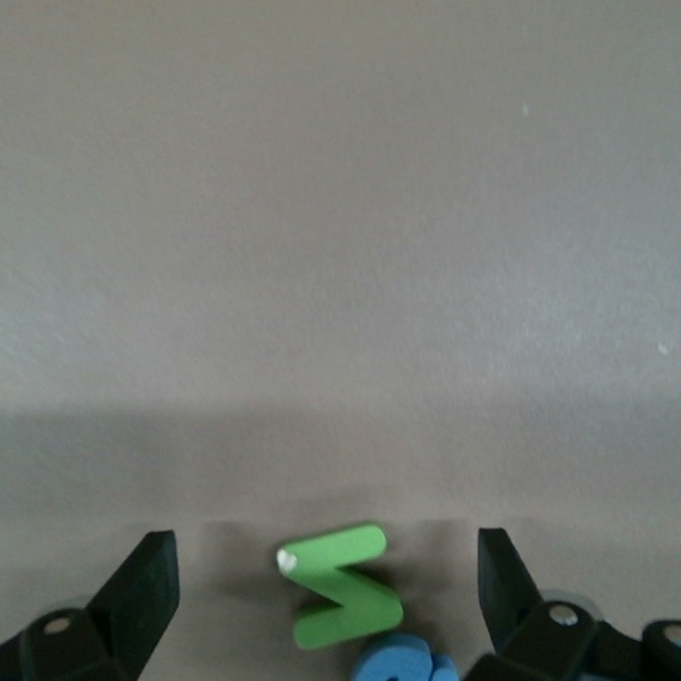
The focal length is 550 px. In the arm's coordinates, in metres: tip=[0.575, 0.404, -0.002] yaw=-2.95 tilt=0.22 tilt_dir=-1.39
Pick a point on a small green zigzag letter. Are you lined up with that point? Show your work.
Small green zigzag letter: at (339, 586)
Where the gripper would land: (327, 542)
Error right in the picture ≈ 0.003 m
Error up in the picture ≈ -0.011 m
Picture right, in the arm's axes = (cos(yaw), sin(yaw)) = (cos(-2.95), sin(-2.95)) = (-0.982, -0.190)
Picture up, in the arm's axes = (-sin(yaw), cos(yaw)) = (0.190, -0.982)
Move = error right × picture right + error up × picture up = 0.003 × (-0.982, -0.190) + (-0.011) × (0.190, -0.982) = (-0.005, 0.010) m
New position = tip + move = (0.575, 0.404) + (-0.005, 0.010) = (0.570, 0.414) m
Distance to move = √((-0.005)² + 0.010²) = 0.011 m
Lined up (within 0.02 m)? 0.011 < 0.02, so yes
